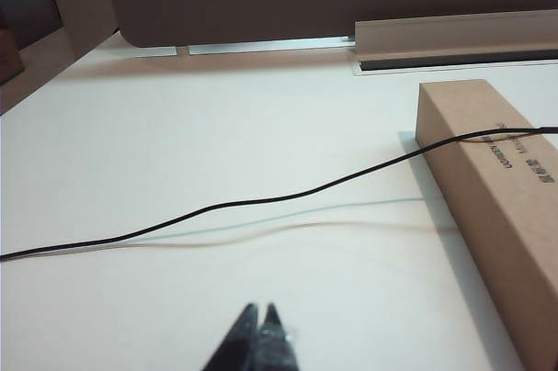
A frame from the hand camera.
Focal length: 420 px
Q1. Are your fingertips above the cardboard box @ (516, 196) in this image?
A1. No.

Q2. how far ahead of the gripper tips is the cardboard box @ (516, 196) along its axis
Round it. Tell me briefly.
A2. Looking down the gripper's axis, the fingertips are behind the cardboard box @ (516, 196) by 0.15 m.

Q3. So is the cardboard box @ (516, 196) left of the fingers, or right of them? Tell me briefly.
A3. The cardboard box @ (516, 196) lies to the gripper's right.

